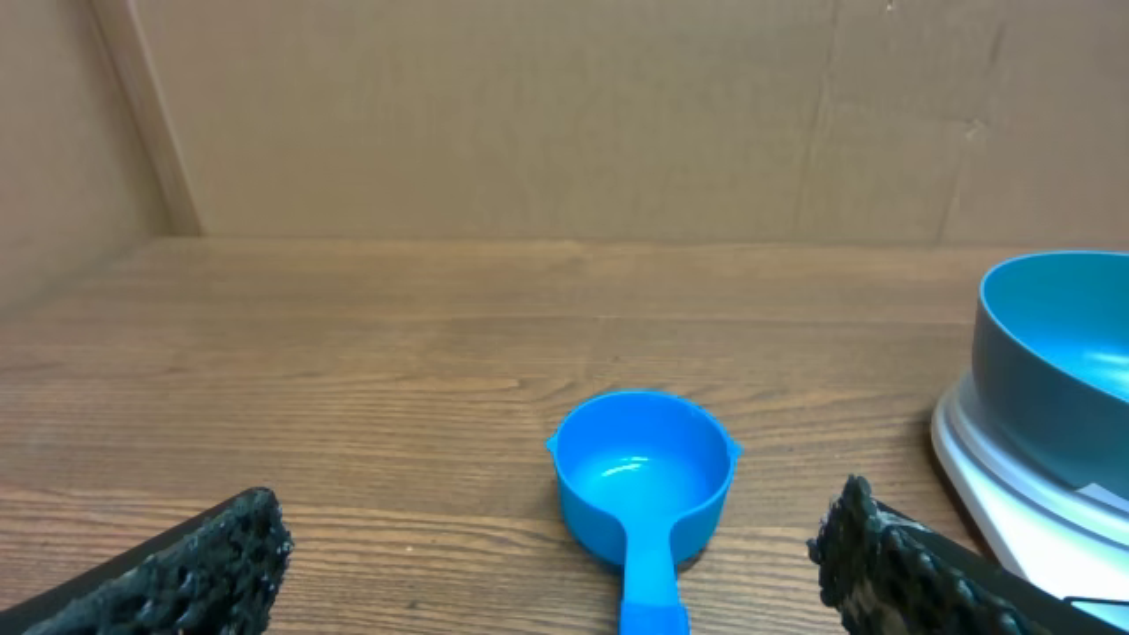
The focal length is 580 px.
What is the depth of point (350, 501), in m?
0.31
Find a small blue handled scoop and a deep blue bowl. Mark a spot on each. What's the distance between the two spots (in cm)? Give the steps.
Small blue handled scoop: at (643, 477), depth ~ 31.3 cm
Deep blue bowl: at (1064, 344), depth ~ 32.8 cm
Difference in the image plane ~ 25.7 cm
Depth difference = 32.8 - 31.3 = 1.5 cm
Distance = sqrt(difference in the image plane**2 + depth difference**2) = sqrt(25.7**2 + 1.5**2) = 25.7 cm
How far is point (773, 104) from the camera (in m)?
0.54
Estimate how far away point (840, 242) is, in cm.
58.9
